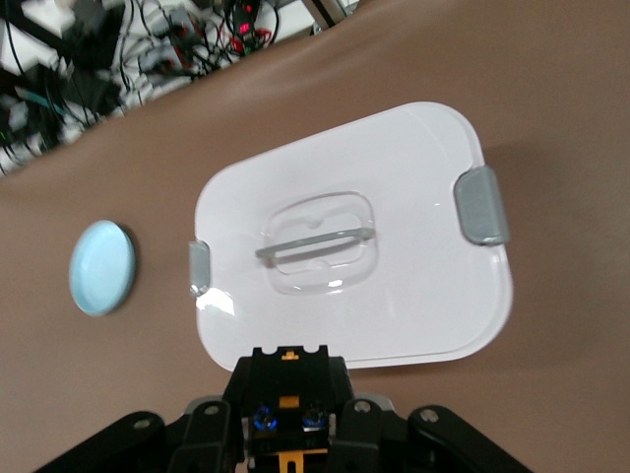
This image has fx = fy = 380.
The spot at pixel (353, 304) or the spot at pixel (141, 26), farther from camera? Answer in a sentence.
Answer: Comparing the spot at pixel (141, 26) and the spot at pixel (353, 304), the more distant object is the spot at pixel (141, 26).
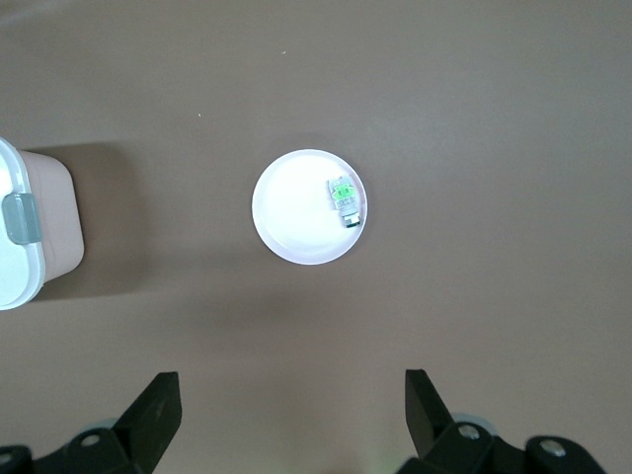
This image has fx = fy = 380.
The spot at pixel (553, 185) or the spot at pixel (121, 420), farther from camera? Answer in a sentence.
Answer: Comparing the spot at pixel (121, 420) and the spot at pixel (553, 185), the more distant object is the spot at pixel (553, 185).
